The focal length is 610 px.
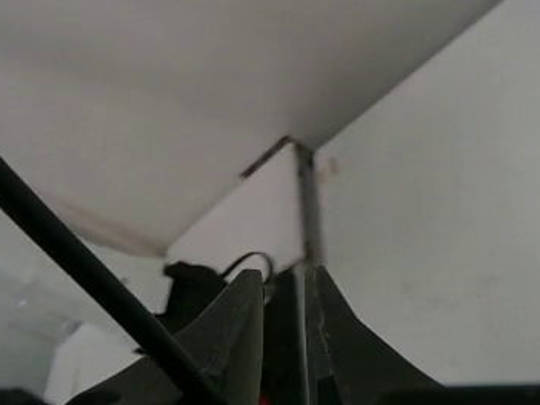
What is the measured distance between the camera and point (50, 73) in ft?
2.348

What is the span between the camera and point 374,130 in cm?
65.8

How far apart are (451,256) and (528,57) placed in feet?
0.637

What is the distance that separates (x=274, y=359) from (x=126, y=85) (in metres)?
0.373

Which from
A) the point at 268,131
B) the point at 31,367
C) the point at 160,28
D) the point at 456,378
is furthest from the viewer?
the point at 31,367

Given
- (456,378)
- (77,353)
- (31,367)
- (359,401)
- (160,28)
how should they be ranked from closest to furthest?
(359,401), (456,378), (160,28), (77,353), (31,367)

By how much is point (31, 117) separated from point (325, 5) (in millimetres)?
382

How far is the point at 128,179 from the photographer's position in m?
0.838

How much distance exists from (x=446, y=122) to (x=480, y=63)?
0.067m

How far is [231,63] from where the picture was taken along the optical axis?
71.8 cm

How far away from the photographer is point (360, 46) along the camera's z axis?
27.67 inches

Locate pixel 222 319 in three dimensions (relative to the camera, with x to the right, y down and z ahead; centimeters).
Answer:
(-0.8, 2.0, 10.7)

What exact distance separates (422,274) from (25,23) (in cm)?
49.5

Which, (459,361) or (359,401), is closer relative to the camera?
(359,401)

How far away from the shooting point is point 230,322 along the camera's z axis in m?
0.105

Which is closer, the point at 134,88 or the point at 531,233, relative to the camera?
the point at 531,233

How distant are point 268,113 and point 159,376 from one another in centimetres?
69.6

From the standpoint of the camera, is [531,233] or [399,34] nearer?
[531,233]

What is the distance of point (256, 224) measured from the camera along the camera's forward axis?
756 millimetres

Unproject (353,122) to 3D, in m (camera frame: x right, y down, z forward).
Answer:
(0.097, -0.093, 0.702)

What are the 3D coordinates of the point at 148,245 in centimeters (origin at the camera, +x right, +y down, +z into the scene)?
(-18.0, 6.4, 92.1)

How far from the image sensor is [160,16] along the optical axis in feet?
2.209

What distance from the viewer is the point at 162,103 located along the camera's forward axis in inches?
29.70
